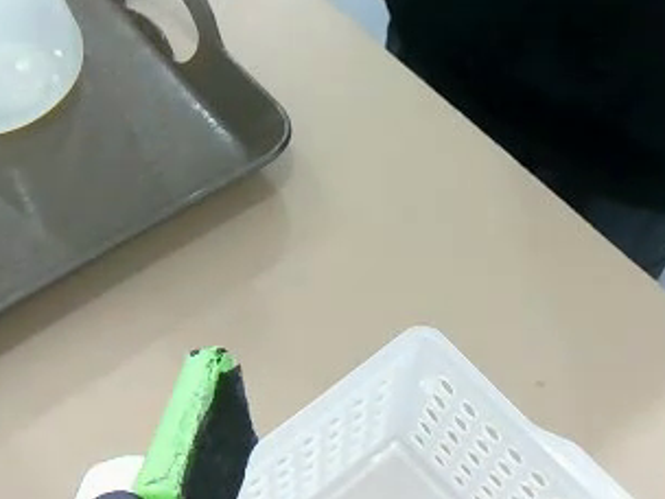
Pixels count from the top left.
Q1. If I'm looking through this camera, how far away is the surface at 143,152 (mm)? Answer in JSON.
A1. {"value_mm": 418}

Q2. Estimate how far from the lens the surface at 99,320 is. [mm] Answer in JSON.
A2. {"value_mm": 363}

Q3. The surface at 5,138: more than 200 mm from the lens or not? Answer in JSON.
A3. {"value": true}

